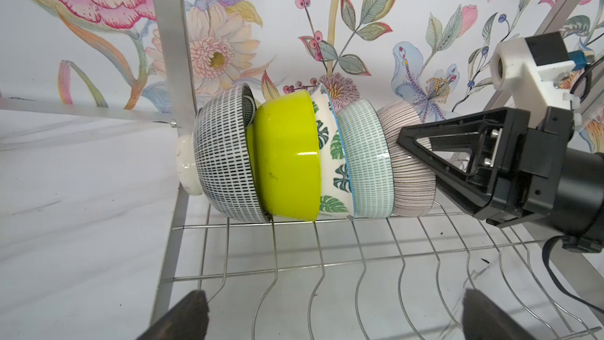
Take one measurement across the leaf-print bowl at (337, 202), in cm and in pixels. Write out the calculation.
Real span ≈ 9.5 cm
Edge pixels: (328, 94), (337, 217)
Span in the image = √((337 − 328)² + (217 − 94)²) = 123 px
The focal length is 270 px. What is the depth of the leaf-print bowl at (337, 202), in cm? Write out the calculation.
Distance from the camera = focal length × real span / span in the image = 270 × 9.5 / 123 = 20.9 cm
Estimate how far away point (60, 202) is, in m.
0.246
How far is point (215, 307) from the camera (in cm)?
21.7
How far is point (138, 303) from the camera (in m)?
0.206
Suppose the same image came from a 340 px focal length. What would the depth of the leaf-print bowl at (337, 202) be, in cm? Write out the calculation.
Distance from the camera = focal length × real span / span in the image = 340 × 9.5 / 123 = 26.3 cm
